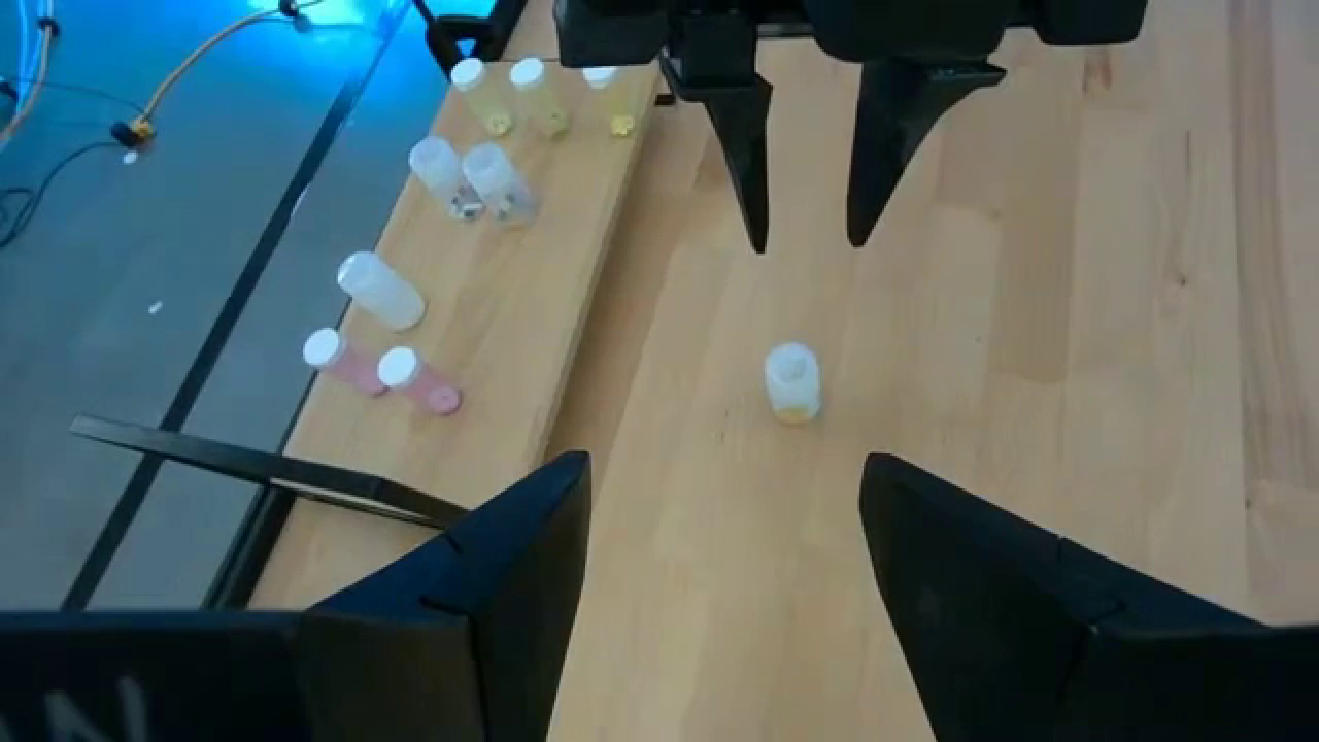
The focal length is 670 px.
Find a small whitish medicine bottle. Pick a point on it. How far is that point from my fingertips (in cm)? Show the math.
Where the fingertips would meet: at (727, 494), depth ≈ 11.0 cm
Small whitish medicine bottle: at (374, 285), depth ≈ 46.1 cm
Ahead = object depth - fingertip depth = 46.1 - 11.0 = 35.1 cm
Right of the fingertips ≈ -21.2 cm
Down from the fingertips ≈ -8.3 cm
Distance = √(ahead² + right² + down²) = √(35.1² + (-21.2)² + (-8.3)²) = 41.8 cm
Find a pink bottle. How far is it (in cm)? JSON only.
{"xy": [404, 372], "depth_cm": 41.3}
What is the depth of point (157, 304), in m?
1.972
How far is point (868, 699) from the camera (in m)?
0.379
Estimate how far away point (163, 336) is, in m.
1.909
